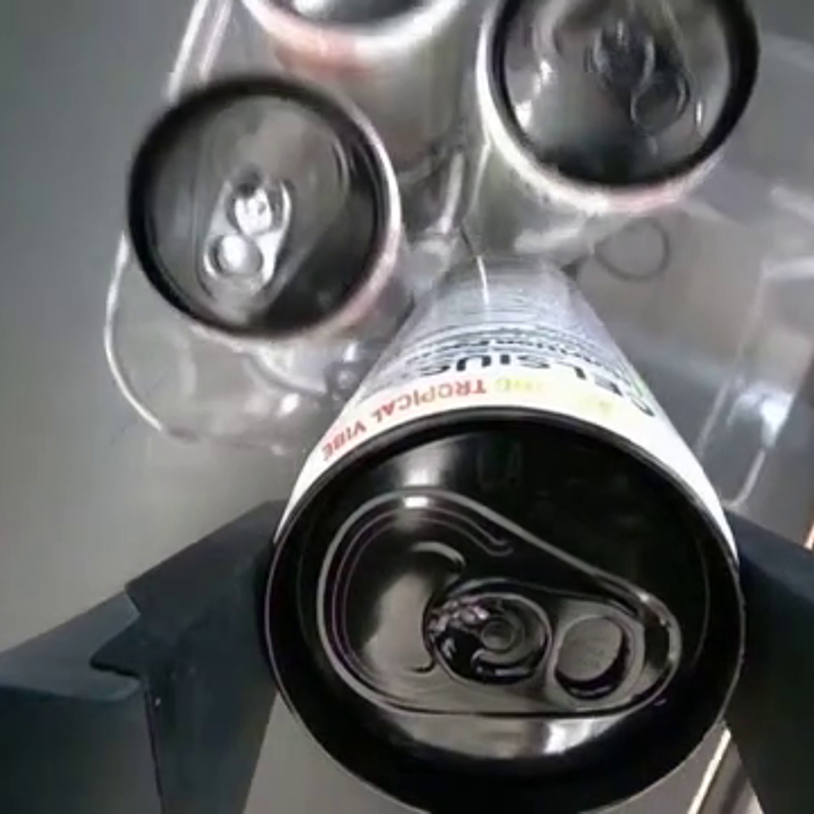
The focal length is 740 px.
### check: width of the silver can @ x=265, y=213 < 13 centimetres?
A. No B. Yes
B. Yes

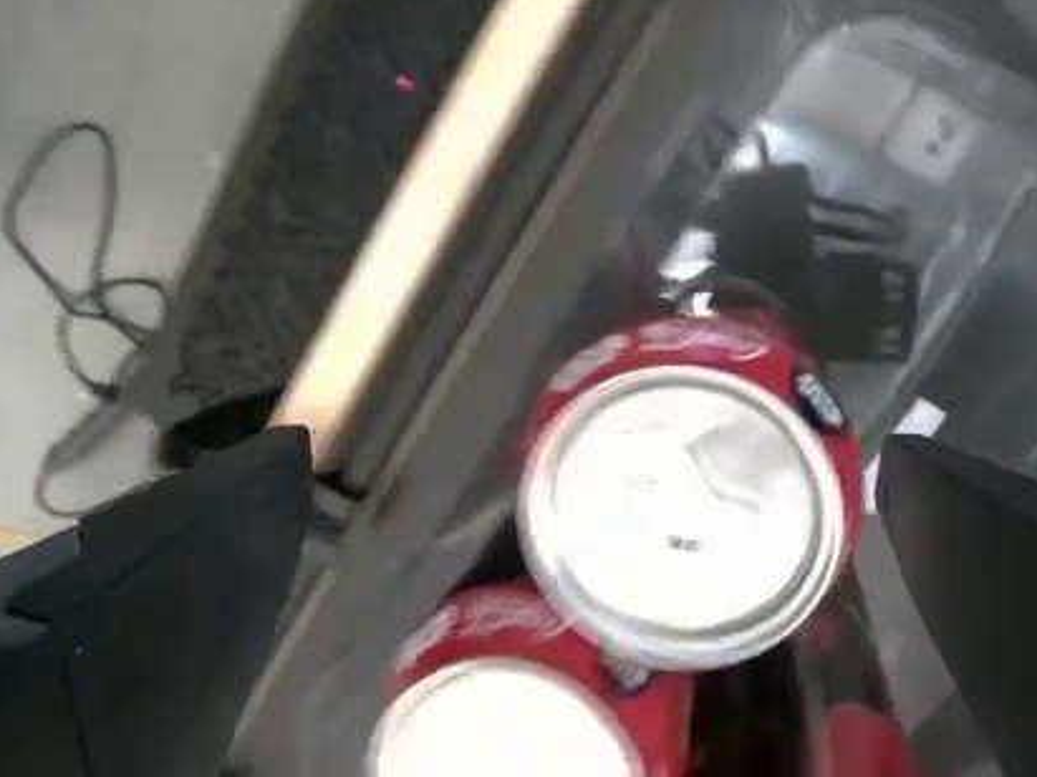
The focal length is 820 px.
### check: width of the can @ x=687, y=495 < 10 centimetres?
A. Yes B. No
A. Yes

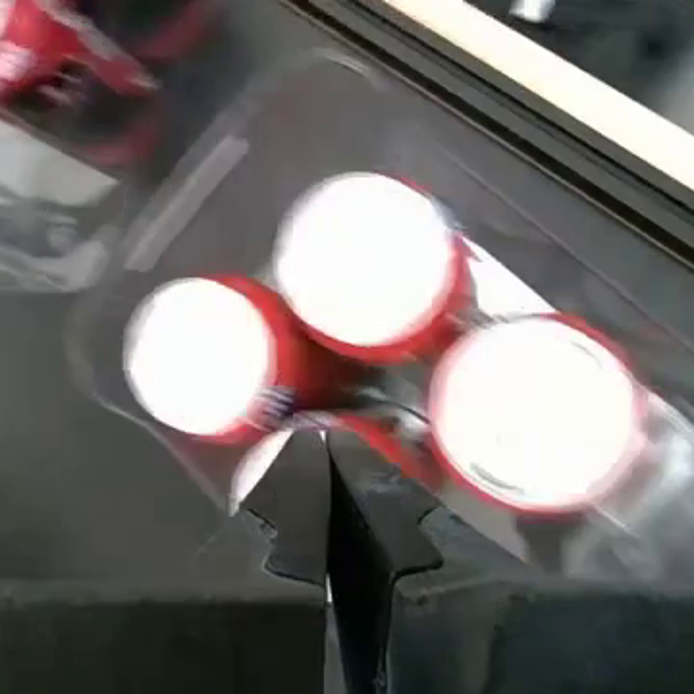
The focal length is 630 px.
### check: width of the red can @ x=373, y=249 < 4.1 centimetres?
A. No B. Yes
A. No

